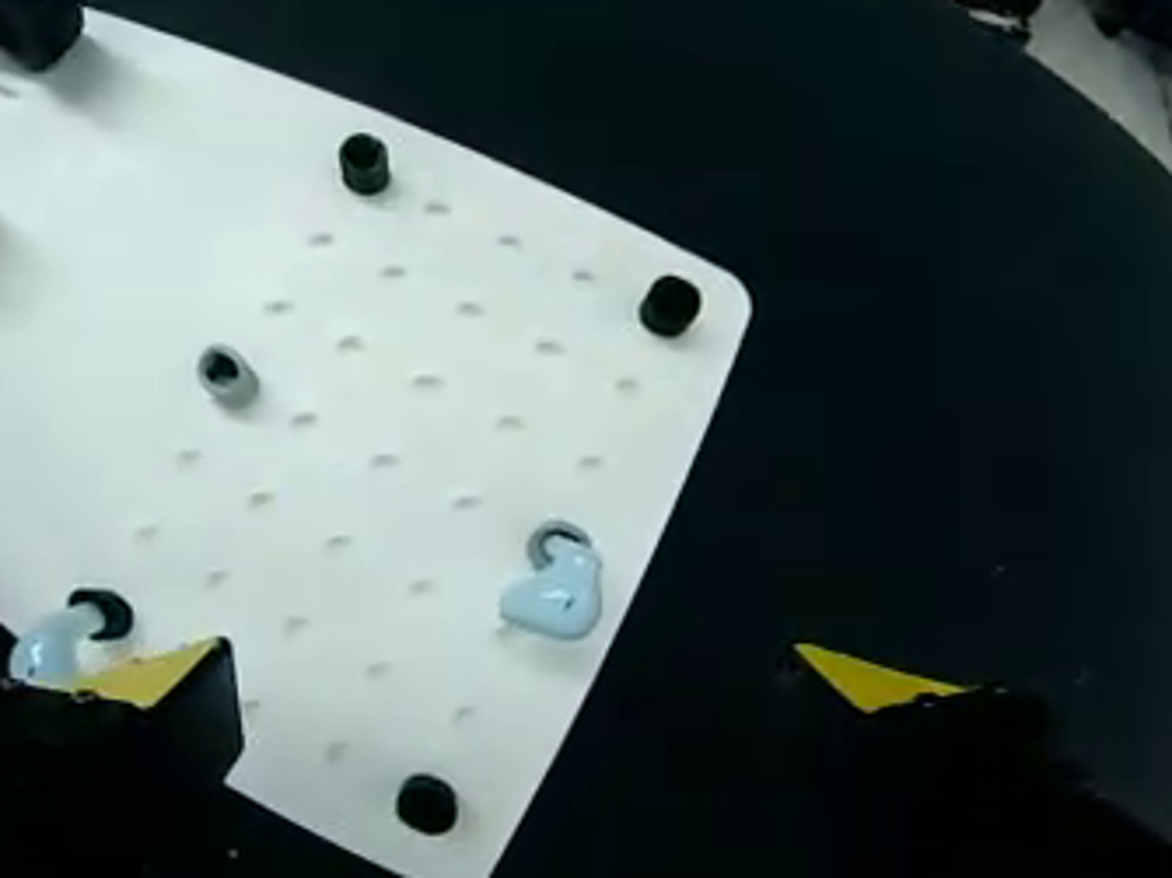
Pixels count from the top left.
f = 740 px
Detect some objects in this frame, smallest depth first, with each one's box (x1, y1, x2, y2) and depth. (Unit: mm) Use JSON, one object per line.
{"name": "light blue plastic part", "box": [7, 605, 105, 689], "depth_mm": 109}
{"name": "light blue plastic part", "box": [500, 525, 602, 640], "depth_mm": 119}
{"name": "black cylindrical cap", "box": [395, 773, 458, 836], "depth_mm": 128}
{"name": "black cylindrical cap", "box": [640, 276, 703, 339], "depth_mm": 161}
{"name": "black cylindrical cap", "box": [339, 133, 392, 196], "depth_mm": 170}

